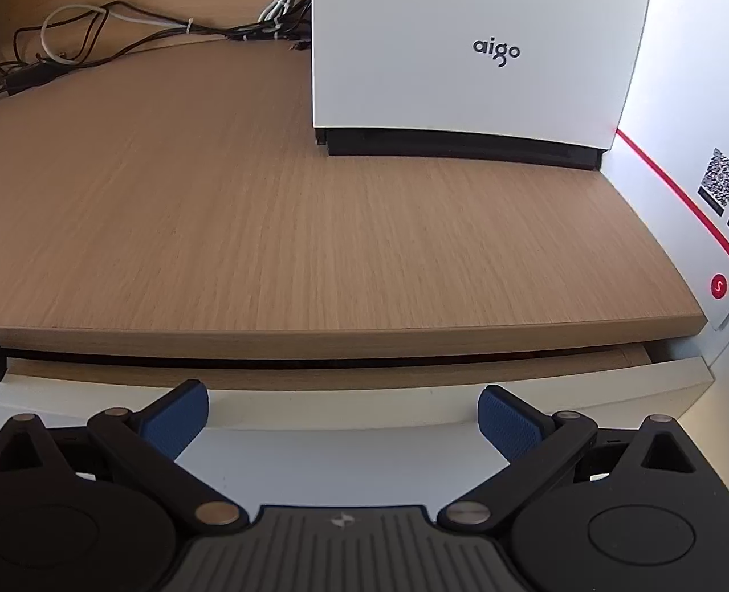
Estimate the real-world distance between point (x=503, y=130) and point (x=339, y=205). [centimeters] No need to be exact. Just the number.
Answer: 13
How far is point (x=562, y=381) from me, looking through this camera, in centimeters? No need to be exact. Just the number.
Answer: 15
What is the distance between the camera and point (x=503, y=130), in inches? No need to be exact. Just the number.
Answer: 10
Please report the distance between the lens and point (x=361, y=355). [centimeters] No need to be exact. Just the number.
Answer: 17
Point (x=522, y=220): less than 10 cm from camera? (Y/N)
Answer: N
